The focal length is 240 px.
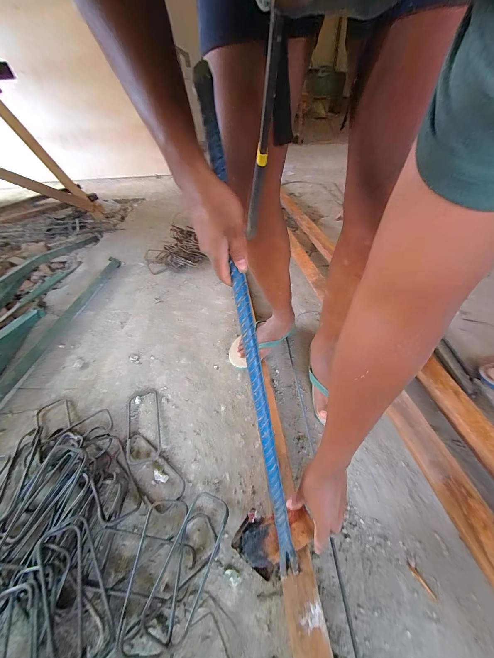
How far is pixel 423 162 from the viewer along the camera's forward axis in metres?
0.147

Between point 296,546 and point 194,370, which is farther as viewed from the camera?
point 194,370

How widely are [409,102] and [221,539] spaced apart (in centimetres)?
72.9

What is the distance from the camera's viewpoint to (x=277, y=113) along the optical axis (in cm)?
36.0

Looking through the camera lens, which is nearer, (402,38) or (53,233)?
(402,38)

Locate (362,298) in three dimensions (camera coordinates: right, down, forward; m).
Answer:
(0.117, -0.031, 0.242)

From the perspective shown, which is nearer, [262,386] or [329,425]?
[329,425]

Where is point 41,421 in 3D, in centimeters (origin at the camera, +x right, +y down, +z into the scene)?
(-57.3, 25.8, 66.4)

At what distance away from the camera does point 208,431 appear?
2.068ft

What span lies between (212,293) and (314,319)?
44.2cm

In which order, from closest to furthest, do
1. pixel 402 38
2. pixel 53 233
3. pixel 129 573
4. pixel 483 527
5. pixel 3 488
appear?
pixel 402 38
pixel 483 527
pixel 129 573
pixel 3 488
pixel 53 233

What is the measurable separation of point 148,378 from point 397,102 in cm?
80.2

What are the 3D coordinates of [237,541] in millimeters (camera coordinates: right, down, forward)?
(-18, 400, 448)

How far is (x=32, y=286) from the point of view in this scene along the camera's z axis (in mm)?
1234

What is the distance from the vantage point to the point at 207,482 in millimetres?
544

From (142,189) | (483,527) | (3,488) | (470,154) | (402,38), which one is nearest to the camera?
(470,154)

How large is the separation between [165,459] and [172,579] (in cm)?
21.1

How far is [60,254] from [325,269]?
1.369 metres

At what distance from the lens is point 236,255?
32.3cm

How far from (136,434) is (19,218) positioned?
5.625 feet

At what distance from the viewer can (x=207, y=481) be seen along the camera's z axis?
21.51 inches

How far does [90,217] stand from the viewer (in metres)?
1.734

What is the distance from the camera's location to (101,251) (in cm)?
142.6
